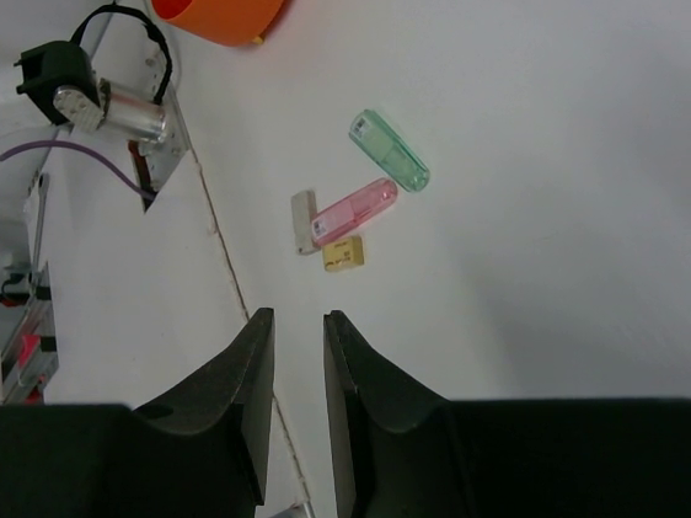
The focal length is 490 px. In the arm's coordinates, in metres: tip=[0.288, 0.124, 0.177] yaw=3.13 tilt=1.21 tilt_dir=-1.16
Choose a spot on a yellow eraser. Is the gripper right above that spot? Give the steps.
Yellow eraser: pixel (342, 255)
Where the gripper would land: (544, 326)
Gap right in the picture ≈ -0.148 m
Gap up in the picture ≈ 0.059 m
Picture right, in the arm's axes = (cos(yaw), sin(yaw)) = (cos(3.13), sin(3.13)) = (-1.000, 0.012)
Picture up, in the arm's axes = (-sin(yaw), cos(yaw)) = (-0.012, -1.000)
Move = gap right × picture right + gap up × picture up = -0.148 × (-1.000, 0.012) + 0.059 × (-0.012, -1.000) = (0.147, -0.061) m
Target = tip + move = (0.288, 0.124) + (0.147, -0.061) = (0.435, 0.063) m
Length of the move = √(0.147² + (-0.061)²) = 0.159 m
Lined up (within 0.02 m)? 0.159 ≥ 0.02, so no
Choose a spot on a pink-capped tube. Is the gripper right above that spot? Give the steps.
Pink-capped tube: pixel (335, 222)
Where the gripper would land: (544, 326)
Gap right in the picture ≈ -0.153 m
Gap up in the picture ≈ 0.087 m
Picture right, in the arm's axes = (cos(yaw), sin(yaw)) = (cos(3.13), sin(3.13)) = (-1.000, 0.012)
Picture up, in the arm's axes = (-sin(yaw), cos(yaw)) = (-0.012, -1.000)
Move = gap right × picture right + gap up × picture up = -0.153 × (-1.000, 0.012) + 0.087 × (-0.012, -1.000) = (0.152, -0.089) m
Target = tip + move = (0.288, 0.124) + (0.152, -0.089) = (0.440, 0.035) m
Length of the move = √(0.152² + (-0.089)²) = 0.176 m
Lined up (within 0.02 m)? 0.176 ≥ 0.02, so no
